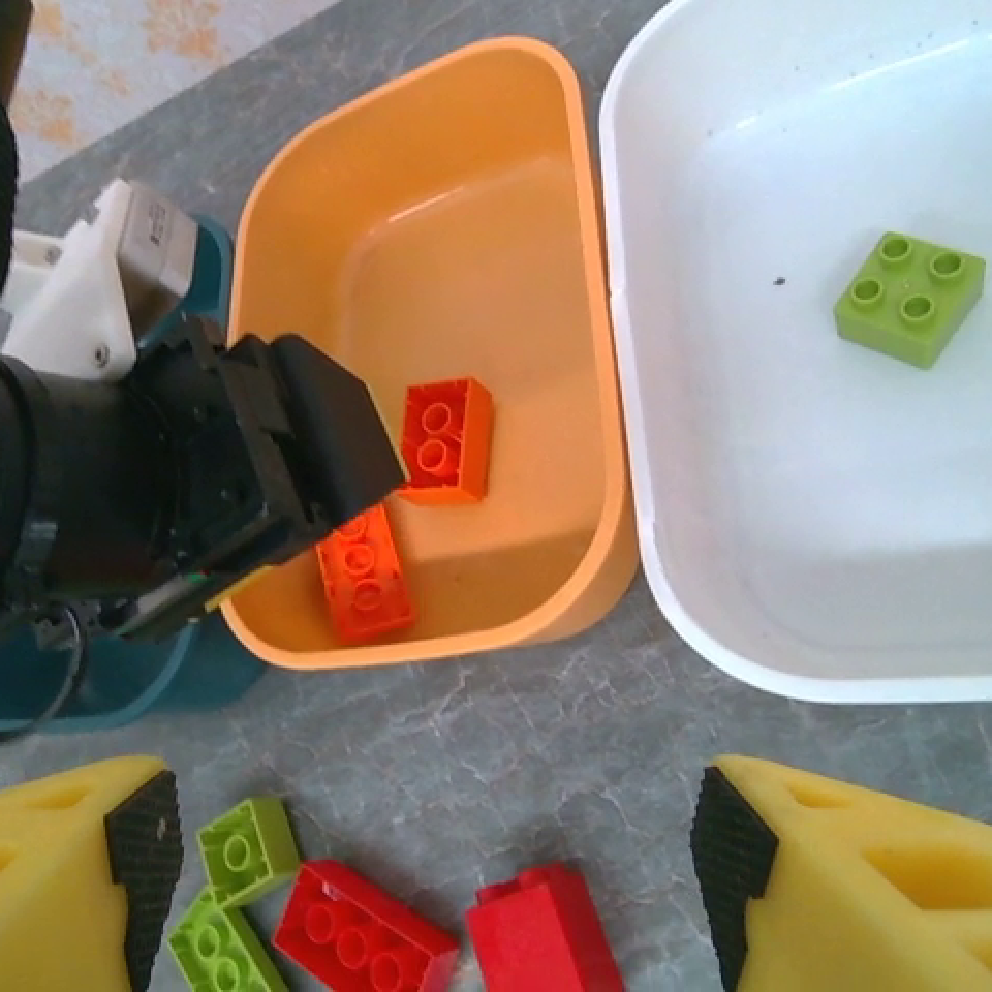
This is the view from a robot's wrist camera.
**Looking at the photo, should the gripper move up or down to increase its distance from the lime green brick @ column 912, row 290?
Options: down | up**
down

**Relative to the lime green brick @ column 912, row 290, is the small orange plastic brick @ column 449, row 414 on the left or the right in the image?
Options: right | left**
left

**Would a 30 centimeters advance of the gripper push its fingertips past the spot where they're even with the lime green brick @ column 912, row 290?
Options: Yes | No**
Yes

